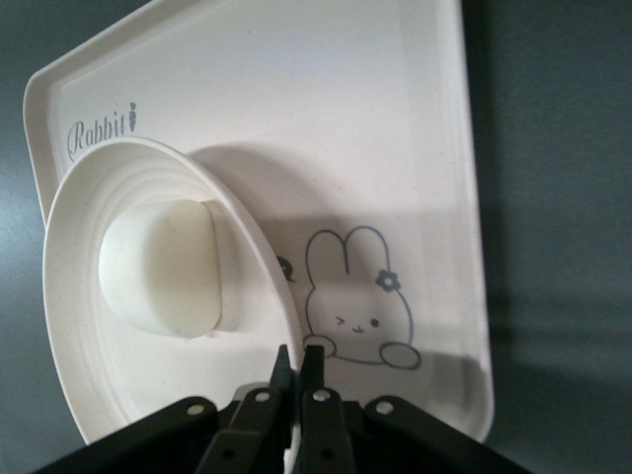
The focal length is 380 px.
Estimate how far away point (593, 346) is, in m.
0.129
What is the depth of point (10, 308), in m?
0.364
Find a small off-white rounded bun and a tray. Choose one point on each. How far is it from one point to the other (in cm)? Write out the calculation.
Small off-white rounded bun: at (159, 264), depth ≈ 14.9 cm
Tray: at (326, 109), depth ≈ 16.0 cm
Gap across the image ≈ 9.2 cm
Depth gap = 16.0 - 14.9 = 1.1 cm
Straight-line distance = sqrt(gap across the image^2 + depth gap^2) = sqrt(9.2^2 + 1.1^2) = 9.3 cm
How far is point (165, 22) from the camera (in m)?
0.200
